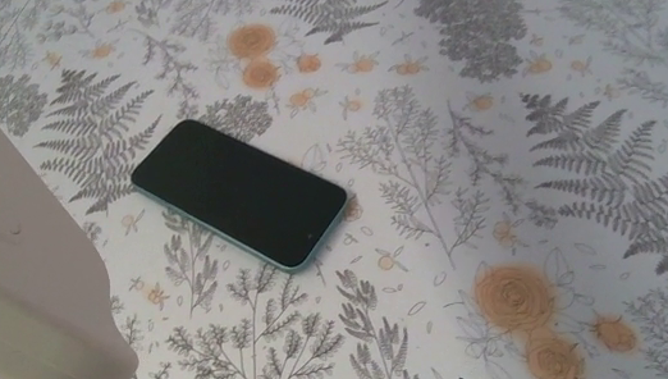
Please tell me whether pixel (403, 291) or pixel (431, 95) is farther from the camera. pixel (431, 95)
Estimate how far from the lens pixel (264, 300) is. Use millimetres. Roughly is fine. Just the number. 336
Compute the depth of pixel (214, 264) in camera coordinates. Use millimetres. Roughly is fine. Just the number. 351
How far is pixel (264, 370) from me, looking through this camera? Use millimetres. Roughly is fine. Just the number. 311
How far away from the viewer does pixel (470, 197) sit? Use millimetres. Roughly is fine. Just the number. 373
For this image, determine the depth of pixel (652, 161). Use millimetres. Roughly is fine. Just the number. 385
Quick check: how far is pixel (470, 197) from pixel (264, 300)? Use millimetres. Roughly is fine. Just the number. 151
